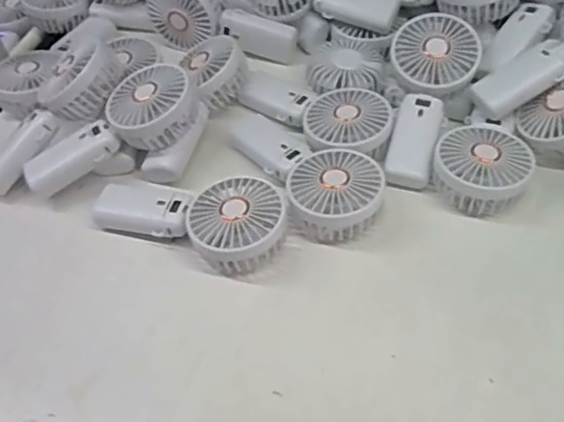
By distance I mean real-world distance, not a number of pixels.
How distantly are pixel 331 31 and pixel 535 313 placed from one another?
406 millimetres

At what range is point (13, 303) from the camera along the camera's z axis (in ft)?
1.691

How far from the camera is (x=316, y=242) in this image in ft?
1.770

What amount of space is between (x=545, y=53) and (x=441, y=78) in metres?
0.098

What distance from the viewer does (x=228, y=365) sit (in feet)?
1.540

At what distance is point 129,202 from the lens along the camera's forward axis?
0.547 meters

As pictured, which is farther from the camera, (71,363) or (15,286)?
(15,286)

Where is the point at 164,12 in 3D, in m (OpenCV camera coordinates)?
(-0.144, -0.242, 0.720)

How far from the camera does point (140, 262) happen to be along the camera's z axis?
1.761 ft

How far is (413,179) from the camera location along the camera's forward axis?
56.7 centimetres

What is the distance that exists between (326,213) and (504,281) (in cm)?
16.0

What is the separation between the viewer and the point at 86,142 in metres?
0.574

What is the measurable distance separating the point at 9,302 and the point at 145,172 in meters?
0.174

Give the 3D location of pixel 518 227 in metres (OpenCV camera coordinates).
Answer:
(0.211, 0.015, 0.526)

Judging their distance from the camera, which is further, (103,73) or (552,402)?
(103,73)

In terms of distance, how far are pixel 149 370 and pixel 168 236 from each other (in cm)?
12.8

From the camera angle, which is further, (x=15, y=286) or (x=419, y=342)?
(x=15, y=286)

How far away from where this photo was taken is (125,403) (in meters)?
0.451

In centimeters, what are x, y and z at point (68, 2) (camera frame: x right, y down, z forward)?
(-28.4, -27.8, 78.7)

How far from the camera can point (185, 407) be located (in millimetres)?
447

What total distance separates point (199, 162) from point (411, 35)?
255 mm

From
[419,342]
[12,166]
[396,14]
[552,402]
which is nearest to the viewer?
[552,402]

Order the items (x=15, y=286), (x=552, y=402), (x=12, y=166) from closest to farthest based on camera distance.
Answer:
(x=552, y=402), (x=15, y=286), (x=12, y=166)
